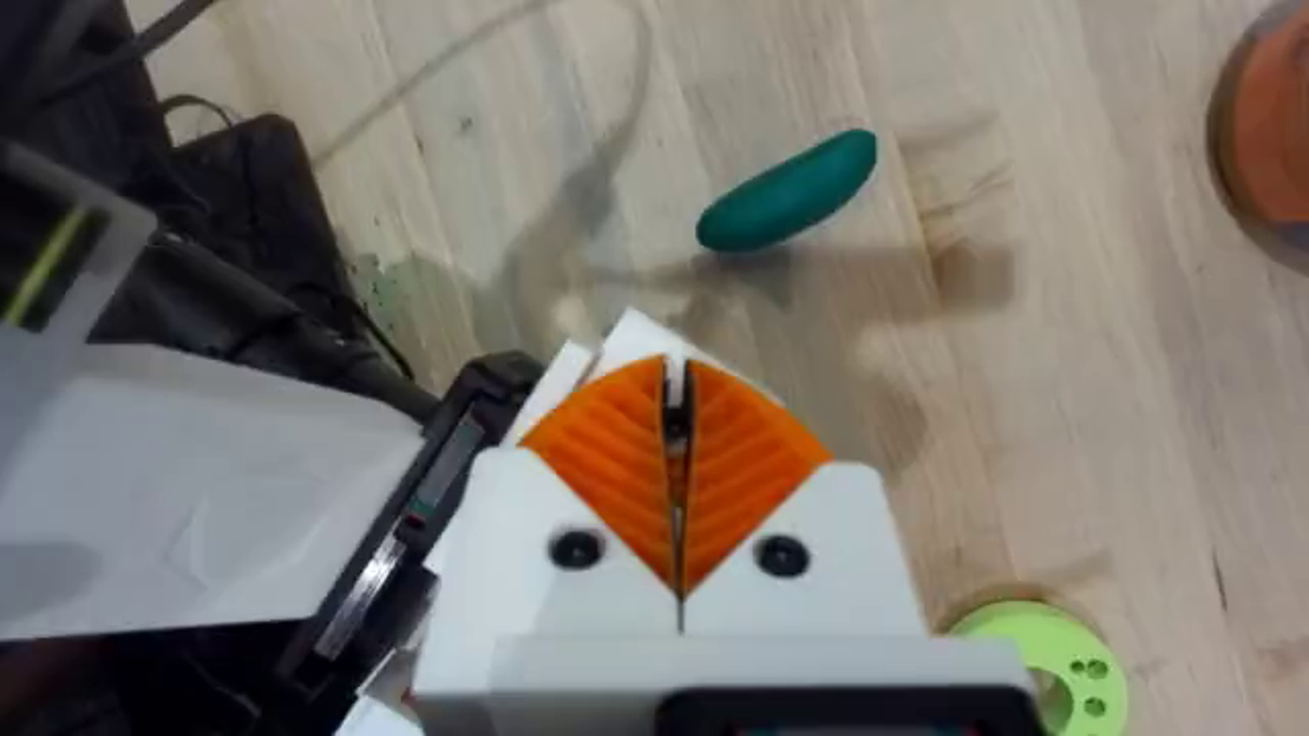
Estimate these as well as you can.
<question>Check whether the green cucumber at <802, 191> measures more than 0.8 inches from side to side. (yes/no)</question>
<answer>yes</answer>
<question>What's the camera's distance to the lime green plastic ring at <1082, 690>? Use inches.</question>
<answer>13.9</answer>
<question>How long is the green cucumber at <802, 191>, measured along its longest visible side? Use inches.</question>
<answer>3.5</answer>
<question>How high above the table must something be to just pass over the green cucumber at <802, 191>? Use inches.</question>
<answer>1.2</answer>
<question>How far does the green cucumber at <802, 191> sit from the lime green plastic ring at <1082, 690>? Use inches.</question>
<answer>10.6</answer>
